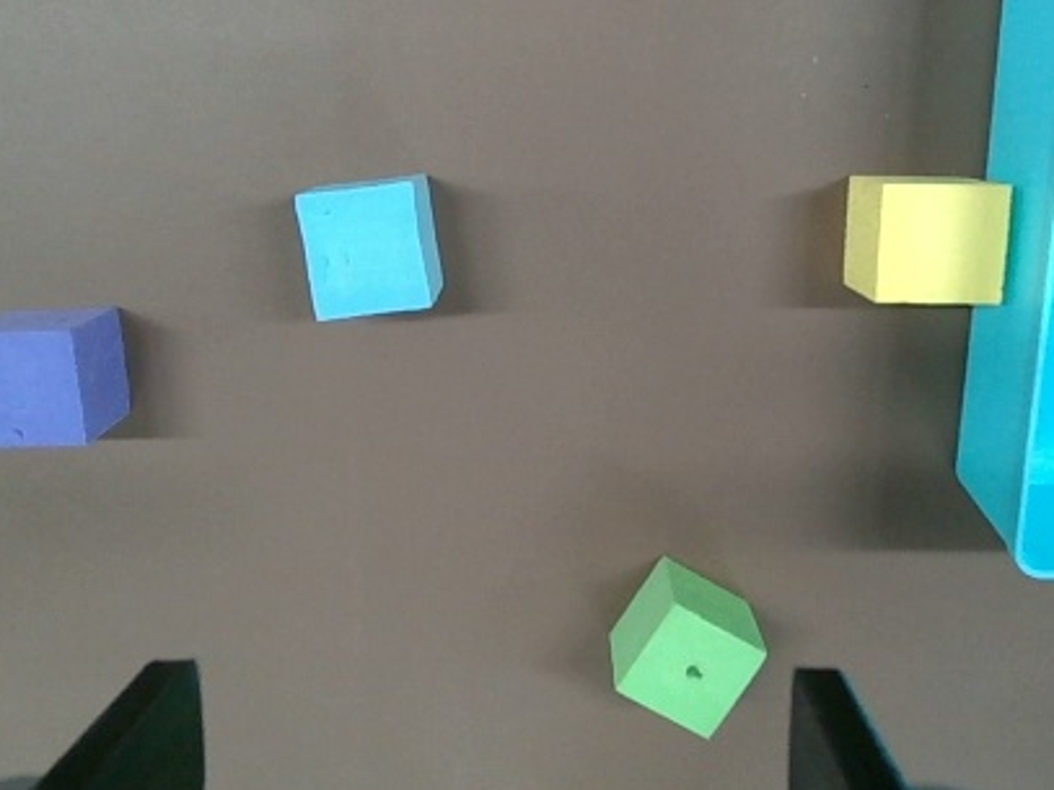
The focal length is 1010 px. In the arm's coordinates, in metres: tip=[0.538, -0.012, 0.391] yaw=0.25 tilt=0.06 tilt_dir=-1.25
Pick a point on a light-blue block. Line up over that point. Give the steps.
Light-blue block: at (366, 231)
Spot straight below the gripper: (540, 305)
Error right in the image ≈ -0.082 m
Error up in the image ≈ 0.047 m
Image right, in the arm's axes = (cos(yaw), sin(yaw)) = (cos(0.25), sin(0.25)) = (0.969, 0.247)
Image up, in the arm's axes = (-sin(yaw), cos(yaw)) = (-0.247, 0.969)
Move = error right × image right + error up × image up = -0.082 × (0.969, 0.247) + 0.047 × (-0.247, 0.969) = (-0.091, 0.025) m
Target = tip + move = (0.538, -0.012) + (-0.091, 0.025) = (0.447, 0.013) m
Length of the move = √((-0.091)² + 0.025²) = 0.094 m
Lined up before moving (within 0.02 m)? 0.094 ≥ 0.02, so no
